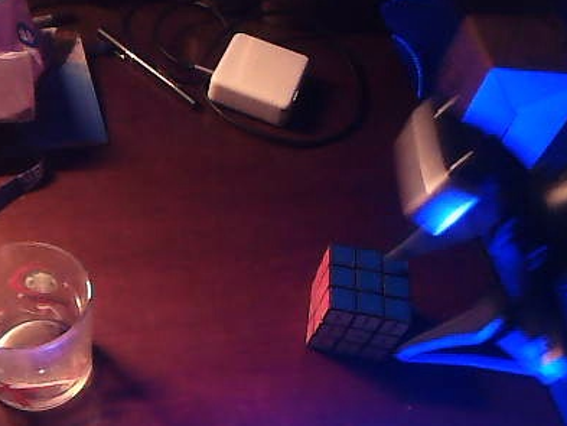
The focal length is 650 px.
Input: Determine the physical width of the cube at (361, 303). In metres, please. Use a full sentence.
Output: Measured across, the cube at (361, 303) comes to 0.07 metres.
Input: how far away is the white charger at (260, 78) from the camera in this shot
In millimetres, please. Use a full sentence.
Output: The depth of the white charger at (260, 78) is 615 millimetres.
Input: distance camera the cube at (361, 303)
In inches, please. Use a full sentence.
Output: The cube at (361, 303) is at a depth of 18 inches.
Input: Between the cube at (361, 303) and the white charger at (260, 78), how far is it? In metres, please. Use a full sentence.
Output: The segment joining the white charger at (260, 78) and the cube at (361, 303) has a length of 0.27 metres.
